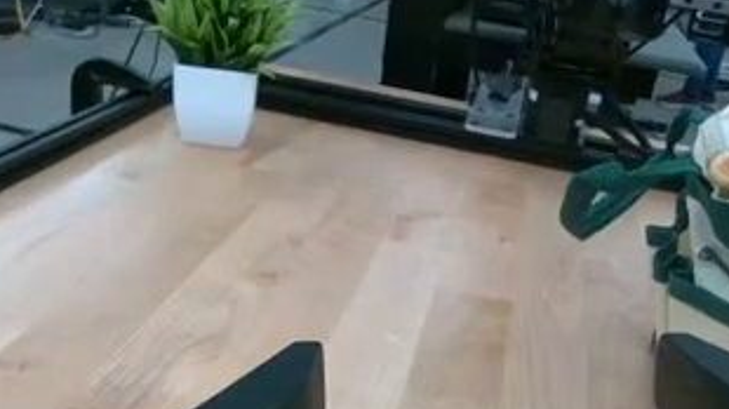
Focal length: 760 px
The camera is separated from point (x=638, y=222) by 63 centimetres.
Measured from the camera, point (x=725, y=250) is 29 centimetres away.
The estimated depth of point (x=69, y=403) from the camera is 35 centimetres.
